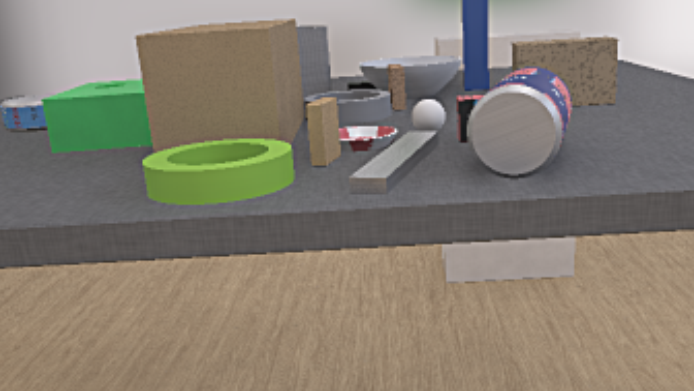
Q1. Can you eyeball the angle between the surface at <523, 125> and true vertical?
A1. About 0°.

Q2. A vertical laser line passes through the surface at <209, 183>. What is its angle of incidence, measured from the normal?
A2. About 90°.

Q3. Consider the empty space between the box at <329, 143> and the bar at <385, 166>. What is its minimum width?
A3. About 4.8 cm.

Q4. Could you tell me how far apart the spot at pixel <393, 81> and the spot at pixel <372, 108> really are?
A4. About 7.2 cm.

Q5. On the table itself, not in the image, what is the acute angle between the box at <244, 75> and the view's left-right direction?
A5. About 89°.

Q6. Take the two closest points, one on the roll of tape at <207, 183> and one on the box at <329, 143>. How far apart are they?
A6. About 2.2 cm.

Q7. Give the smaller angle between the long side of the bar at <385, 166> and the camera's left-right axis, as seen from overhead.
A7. About 71°.

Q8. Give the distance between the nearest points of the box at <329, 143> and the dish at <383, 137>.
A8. About 1.0 cm.

